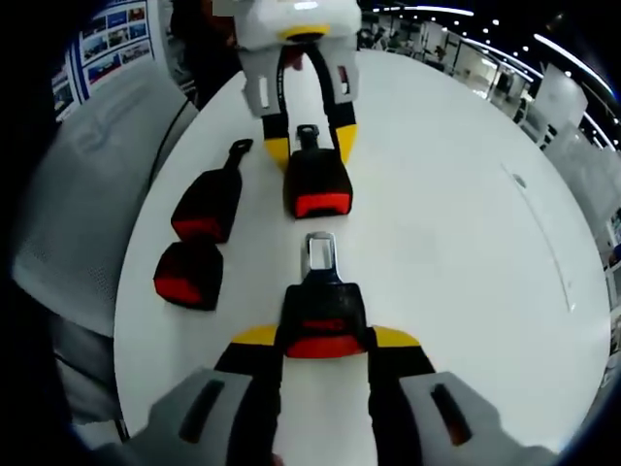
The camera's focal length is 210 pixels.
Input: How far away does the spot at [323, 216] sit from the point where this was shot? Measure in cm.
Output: 17.5 cm from the camera.
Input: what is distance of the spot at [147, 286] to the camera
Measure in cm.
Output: Looks like 13.9 cm.
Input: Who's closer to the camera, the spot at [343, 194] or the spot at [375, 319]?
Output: Going with the spot at [375, 319].
